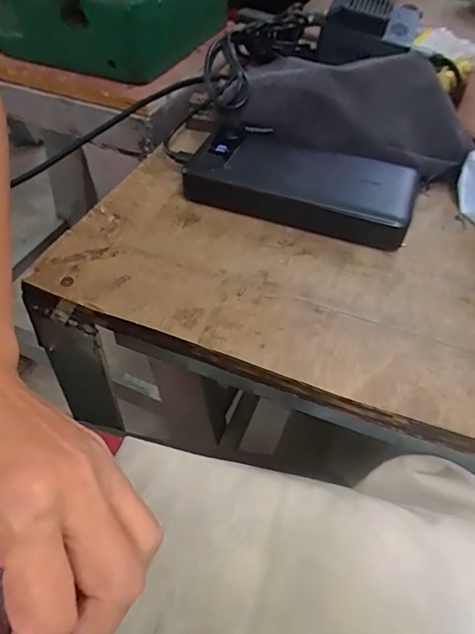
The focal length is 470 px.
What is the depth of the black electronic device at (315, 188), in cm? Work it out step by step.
Edges: (190, 157), (413, 213)
True size ~ 16.2 cm
Apparent size = sqrt((413 - 190)**2 + (213 - 157)**2) = 230 px
Distance from the camera = focal length * true size / apparent size = 470 * 16.2 / 230 = 33.1 cm
